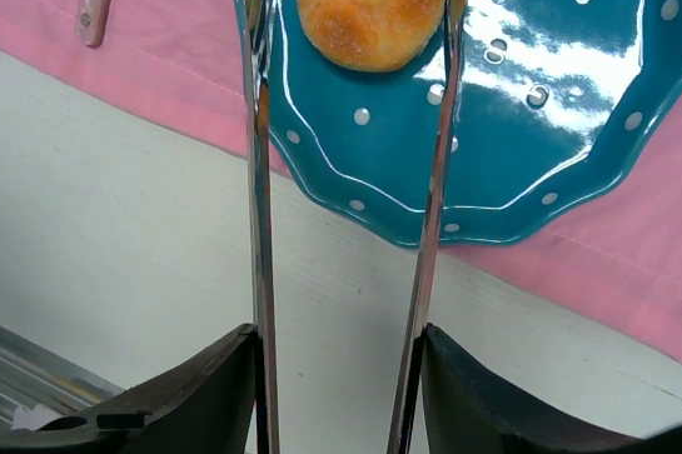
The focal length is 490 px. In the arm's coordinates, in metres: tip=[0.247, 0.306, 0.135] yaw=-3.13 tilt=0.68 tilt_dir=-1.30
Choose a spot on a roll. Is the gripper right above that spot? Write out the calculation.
Roll: pixel (367, 18)
Where the gripper would land: (396, 262)
Error right in the image ≈ -0.007 m
Error up in the image ≈ 0.108 m
Image right, in the arm's axes = (cos(yaw), sin(yaw)) = (cos(-3.13), sin(-3.13)) = (-1.000, -0.012)
Image up, in the arm's axes = (-sin(yaw), cos(yaw)) = (0.012, -1.000)
Move = error right × image right + error up × image up = -0.007 × (-1.000, -0.012) + 0.108 × (0.012, -1.000) = (0.008, -0.108) m
Goal = tip + move = (0.247, 0.306) + (0.008, -0.108) = (0.255, 0.198) m
Length of the move = √(0.008² + (-0.108)²) = 0.108 m
Lined up (within 0.02 m)? 0.108 ≥ 0.02, so no
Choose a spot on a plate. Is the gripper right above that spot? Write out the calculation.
Plate: pixel (548, 114)
Where the gripper would land: (396, 262)
Error right in the image ≈ 0.071 m
Error up in the image ≈ 0.074 m
Image right, in the arm's axes = (cos(yaw), sin(yaw)) = (cos(-3.13), sin(-3.13)) = (-1.000, -0.012)
Image up, in the arm's axes = (-sin(yaw), cos(yaw)) = (0.012, -1.000)
Move = error right × image right + error up × image up = 0.071 × (-1.000, -0.012) + 0.074 × (0.012, -1.000) = (-0.070, -0.075) m
Goal = tip + move = (0.247, 0.306) + (-0.070, -0.075) = (0.177, 0.231) m
Length of the move = √((-0.070)² + (-0.075)²) = 0.103 m
Lined up (within 0.02 m)? 0.103 ≥ 0.02, so no
